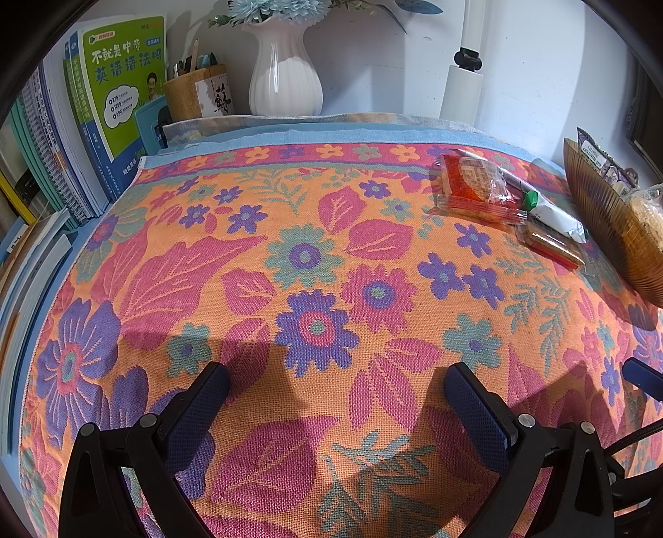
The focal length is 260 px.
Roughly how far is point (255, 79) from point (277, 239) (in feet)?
0.757

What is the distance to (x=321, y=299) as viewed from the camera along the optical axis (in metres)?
0.132

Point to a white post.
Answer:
[462, 83]

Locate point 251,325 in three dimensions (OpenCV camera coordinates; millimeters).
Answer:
(-41, 17, 123)

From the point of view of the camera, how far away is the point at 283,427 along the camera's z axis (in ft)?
0.312

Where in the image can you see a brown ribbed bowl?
(605, 219)

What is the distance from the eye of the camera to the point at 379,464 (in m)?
0.085

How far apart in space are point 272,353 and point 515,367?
12.5 centimetres

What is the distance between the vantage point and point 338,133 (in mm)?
241

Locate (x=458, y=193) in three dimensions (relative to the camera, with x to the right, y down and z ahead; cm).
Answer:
(9.1, -7.1, 15.9)

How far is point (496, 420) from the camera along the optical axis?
0.062m

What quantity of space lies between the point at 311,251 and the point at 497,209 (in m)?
0.139

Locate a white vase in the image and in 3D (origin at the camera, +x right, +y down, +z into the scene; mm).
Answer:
(286, 75), at (-52, -245, 206)

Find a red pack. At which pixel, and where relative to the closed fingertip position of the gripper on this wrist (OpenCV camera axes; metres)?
(470, 184), offset (0.103, -0.115, 0.027)

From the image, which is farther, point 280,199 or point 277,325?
point 280,199

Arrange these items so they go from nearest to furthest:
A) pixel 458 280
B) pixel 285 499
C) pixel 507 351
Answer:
1. pixel 285 499
2. pixel 507 351
3. pixel 458 280

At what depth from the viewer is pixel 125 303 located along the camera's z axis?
0.128 metres

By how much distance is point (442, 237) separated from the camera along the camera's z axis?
0.158 m

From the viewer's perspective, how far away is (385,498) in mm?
76

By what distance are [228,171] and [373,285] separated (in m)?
0.186

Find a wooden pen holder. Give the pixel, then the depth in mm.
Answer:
(195, 93), 212 mm

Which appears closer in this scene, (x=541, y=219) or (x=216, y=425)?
(x=216, y=425)
